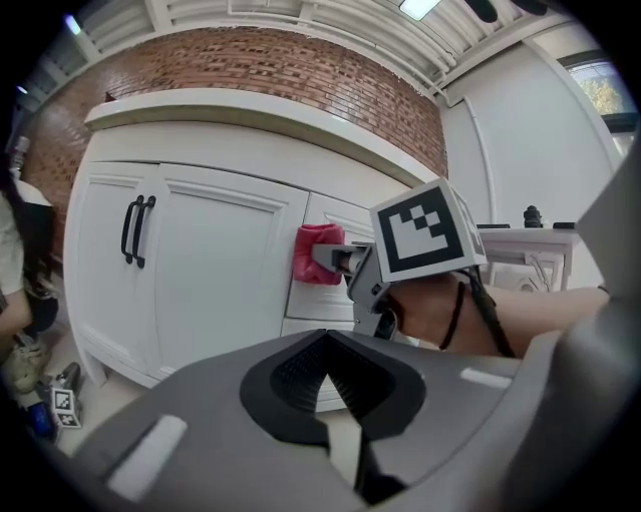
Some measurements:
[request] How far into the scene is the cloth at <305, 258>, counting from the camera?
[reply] about 0.230 meters
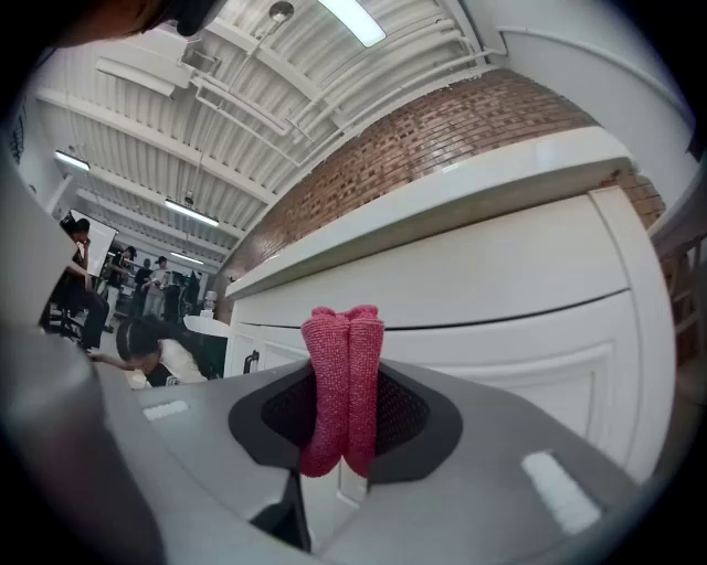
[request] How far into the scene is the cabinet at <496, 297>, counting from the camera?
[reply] about 0.113 meters
